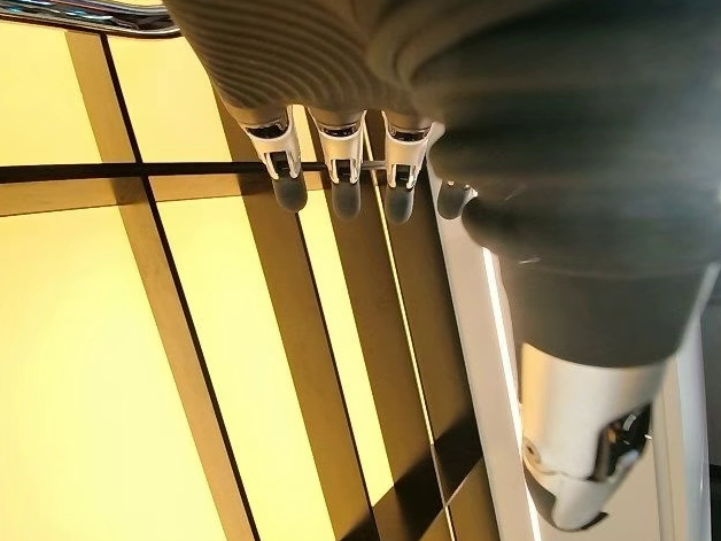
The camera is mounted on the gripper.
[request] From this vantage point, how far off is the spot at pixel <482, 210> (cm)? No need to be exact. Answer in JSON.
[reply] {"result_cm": 7}
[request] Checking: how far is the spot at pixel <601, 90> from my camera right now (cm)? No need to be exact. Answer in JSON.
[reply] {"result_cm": 4}
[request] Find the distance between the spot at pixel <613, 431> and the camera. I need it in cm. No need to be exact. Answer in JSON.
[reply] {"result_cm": 7}
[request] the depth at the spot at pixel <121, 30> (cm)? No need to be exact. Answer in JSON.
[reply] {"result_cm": 30}
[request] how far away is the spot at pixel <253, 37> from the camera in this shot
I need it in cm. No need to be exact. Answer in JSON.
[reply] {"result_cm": 7}
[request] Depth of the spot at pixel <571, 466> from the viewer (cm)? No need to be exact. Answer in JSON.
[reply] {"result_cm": 8}
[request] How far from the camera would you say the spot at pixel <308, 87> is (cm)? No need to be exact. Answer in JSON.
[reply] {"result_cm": 8}
